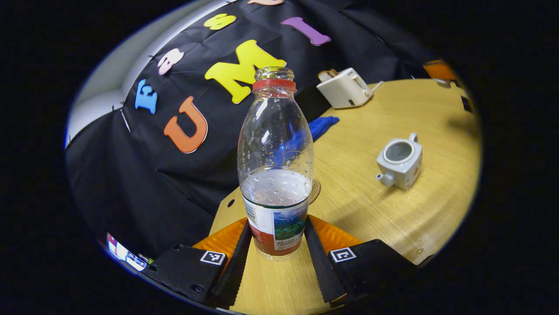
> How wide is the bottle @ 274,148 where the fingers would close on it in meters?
0.057 m
